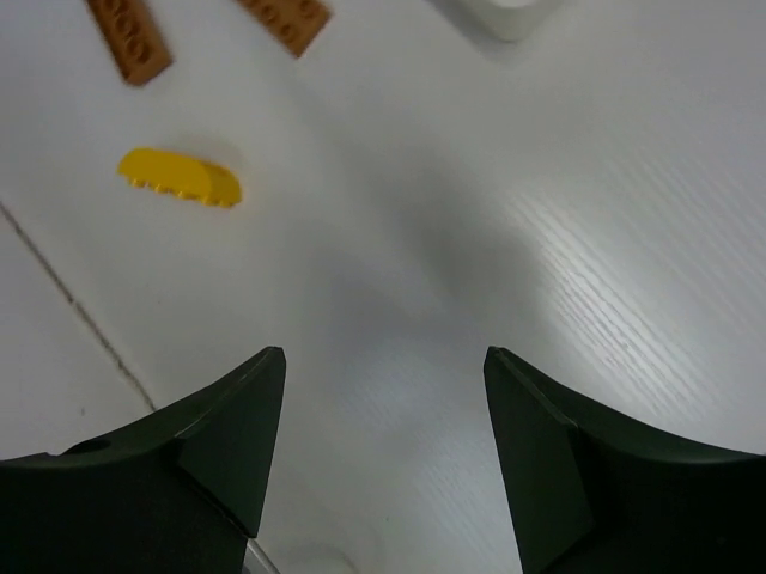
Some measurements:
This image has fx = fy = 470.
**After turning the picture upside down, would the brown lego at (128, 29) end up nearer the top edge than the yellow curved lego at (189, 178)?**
no

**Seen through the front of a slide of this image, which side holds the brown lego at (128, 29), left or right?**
left

